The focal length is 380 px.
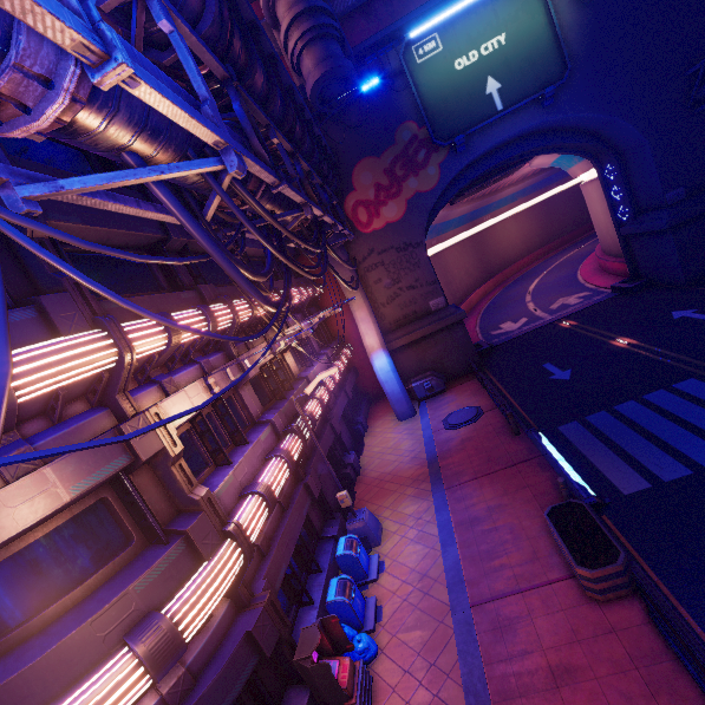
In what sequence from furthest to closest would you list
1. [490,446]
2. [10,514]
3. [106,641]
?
[490,446] > [106,641] > [10,514]

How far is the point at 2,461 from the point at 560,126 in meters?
28.9

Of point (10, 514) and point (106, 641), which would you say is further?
point (106, 641)

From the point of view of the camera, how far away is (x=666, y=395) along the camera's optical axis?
13390 mm

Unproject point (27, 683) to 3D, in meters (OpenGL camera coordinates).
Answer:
(-4.52, -4.62, -5.24)

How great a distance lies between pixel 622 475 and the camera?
428 inches

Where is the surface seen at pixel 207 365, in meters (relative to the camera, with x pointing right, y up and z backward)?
(-4.07, -0.38, -10.70)

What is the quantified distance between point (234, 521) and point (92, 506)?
8.31ft

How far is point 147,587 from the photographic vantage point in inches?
247

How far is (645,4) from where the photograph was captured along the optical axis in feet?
64.2

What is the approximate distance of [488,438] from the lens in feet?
51.7

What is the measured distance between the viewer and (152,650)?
223 inches

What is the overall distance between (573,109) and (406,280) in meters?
12.8

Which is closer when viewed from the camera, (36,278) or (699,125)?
(36,278)

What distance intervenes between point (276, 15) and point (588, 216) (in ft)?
187

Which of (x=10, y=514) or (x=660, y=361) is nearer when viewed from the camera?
(x=10, y=514)

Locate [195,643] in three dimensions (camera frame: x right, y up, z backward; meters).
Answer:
(-2.96, -5.49, -7.05)

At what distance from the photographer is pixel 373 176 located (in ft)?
74.9

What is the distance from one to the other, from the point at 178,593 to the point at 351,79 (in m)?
21.5

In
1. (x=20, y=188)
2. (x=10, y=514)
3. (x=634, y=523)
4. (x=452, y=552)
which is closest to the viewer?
(x=20, y=188)

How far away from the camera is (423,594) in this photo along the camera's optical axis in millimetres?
9926

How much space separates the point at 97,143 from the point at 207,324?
5.97m

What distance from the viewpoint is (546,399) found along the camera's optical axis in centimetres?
1700
